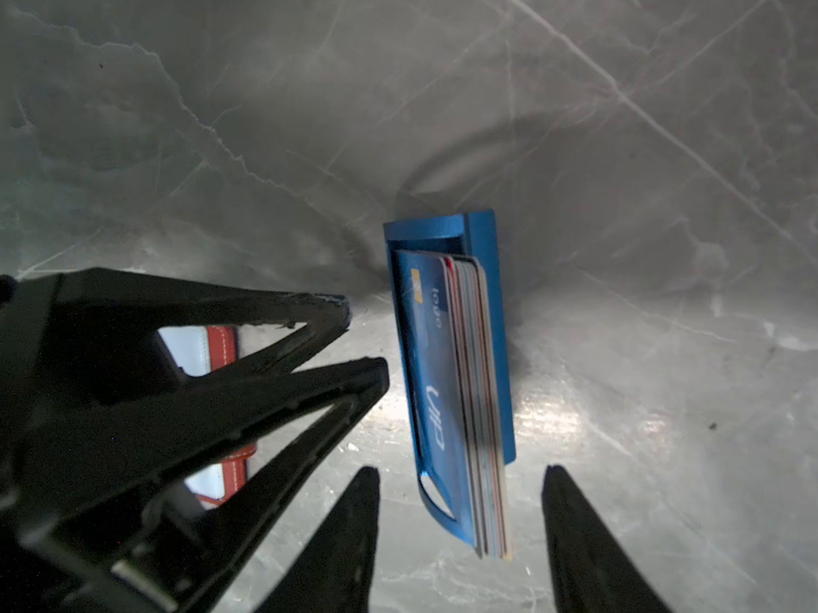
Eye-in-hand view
The three-part move needed to put the fingertips on the credit cards at <471, 383> is 6 millimeters right, 13 millimeters up and 22 millimeters forward.
